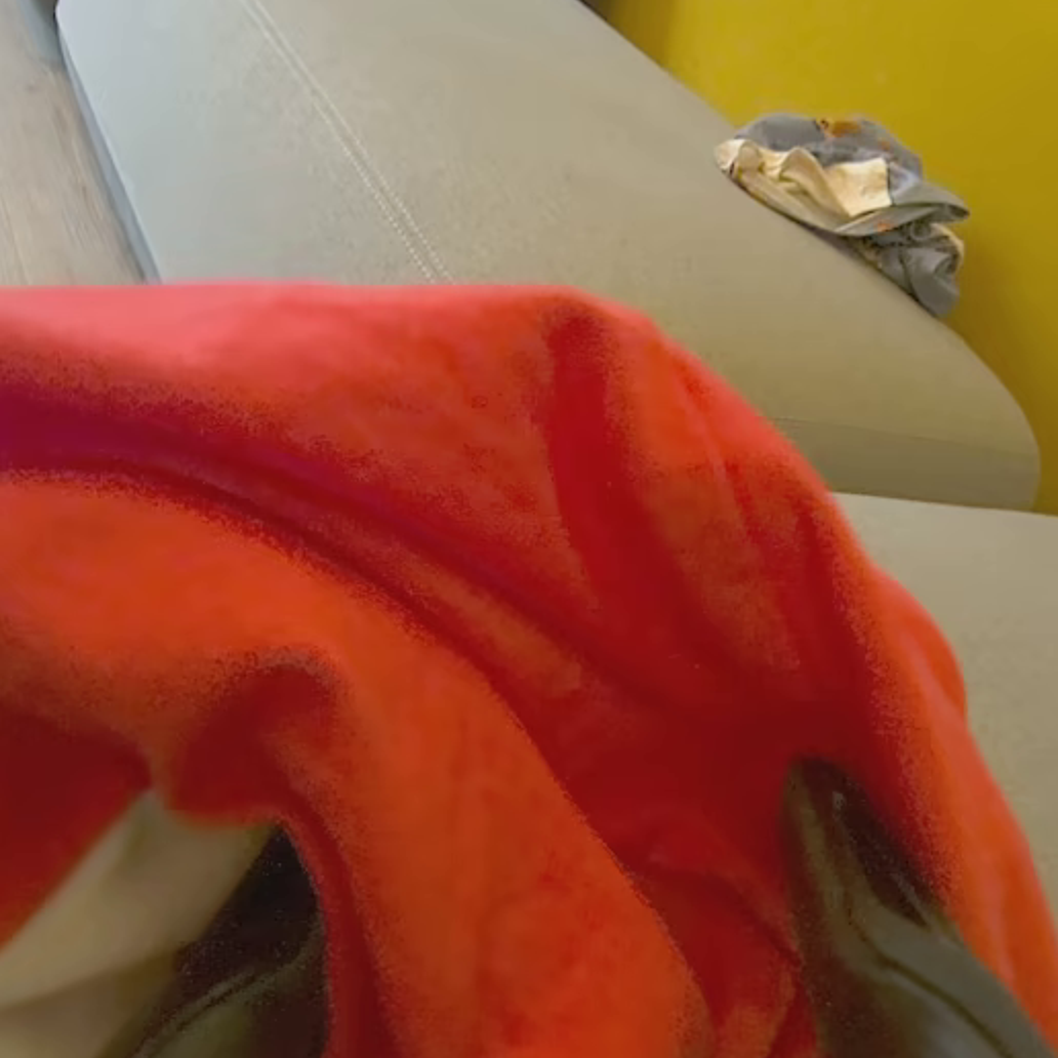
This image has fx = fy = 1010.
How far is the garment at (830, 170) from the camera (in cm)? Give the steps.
Physical size ≈ 18.2 cm
Endpoints: (755, 121), (962, 256)
Apparent size = √((962 - 755)² + (256 - 121)²) = 247 px
Depth = focal length · physical size / apparent size = 1010 · 18.2 / 247 = 74.4 cm
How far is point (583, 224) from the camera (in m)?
0.581
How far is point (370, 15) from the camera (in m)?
0.738
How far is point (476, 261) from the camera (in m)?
0.522
